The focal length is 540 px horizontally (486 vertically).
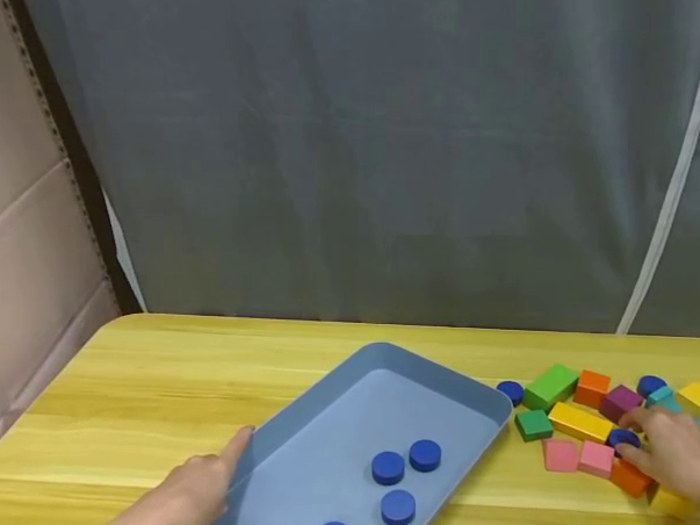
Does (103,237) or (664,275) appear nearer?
(664,275)

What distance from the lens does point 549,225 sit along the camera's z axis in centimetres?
56.9

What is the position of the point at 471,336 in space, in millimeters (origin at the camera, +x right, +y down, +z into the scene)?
(150, 102, 651)

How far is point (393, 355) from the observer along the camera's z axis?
584mm

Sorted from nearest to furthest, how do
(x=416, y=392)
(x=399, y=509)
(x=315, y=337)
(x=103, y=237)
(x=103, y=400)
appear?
(x=399, y=509) < (x=416, y=392) < (x=103, y=400) < (x=315, y=337) < (x=103, y=237)

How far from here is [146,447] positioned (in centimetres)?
55.1

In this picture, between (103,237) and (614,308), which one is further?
(103,237)

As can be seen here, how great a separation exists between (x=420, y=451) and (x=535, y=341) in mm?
230

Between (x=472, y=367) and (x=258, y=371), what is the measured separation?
242mm

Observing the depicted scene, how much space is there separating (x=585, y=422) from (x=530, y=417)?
54 millimetres

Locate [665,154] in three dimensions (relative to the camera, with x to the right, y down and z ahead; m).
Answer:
(0.311, -0.120, 0.507)

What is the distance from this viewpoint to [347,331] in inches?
26.98

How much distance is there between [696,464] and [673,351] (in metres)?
0.28

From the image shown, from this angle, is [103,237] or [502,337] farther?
[103,237]

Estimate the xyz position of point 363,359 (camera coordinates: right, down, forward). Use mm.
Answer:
(15, 116, 580)

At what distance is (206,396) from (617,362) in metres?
0.46

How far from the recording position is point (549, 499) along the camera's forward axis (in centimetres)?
44.7

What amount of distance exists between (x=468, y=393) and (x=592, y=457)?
0.14 metres

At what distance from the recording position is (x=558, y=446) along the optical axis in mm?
490

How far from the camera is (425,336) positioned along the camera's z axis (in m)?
0.66

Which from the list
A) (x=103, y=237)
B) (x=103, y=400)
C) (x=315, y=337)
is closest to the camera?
(x=103, y=400)

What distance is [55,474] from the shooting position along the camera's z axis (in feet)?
1.75

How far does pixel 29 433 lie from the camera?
57.8cm
